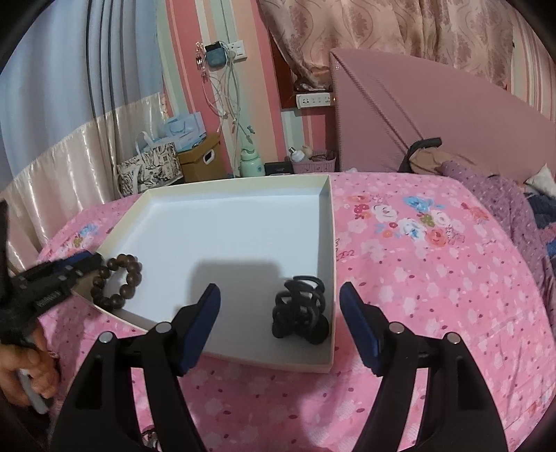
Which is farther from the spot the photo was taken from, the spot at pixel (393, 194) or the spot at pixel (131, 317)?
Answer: That's the spot at pixel (393, 194).
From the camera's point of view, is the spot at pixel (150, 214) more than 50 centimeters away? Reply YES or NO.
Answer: NO
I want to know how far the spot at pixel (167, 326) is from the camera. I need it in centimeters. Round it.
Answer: Maybe 7 centimeters.
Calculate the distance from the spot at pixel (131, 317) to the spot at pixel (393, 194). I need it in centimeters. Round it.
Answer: My estimate is 38 centimeters.
